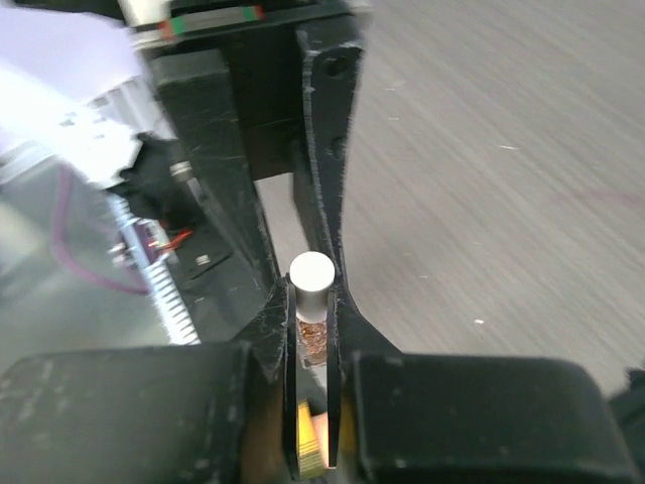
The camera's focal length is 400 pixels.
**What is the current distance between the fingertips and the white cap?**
Approximately 0.017 m

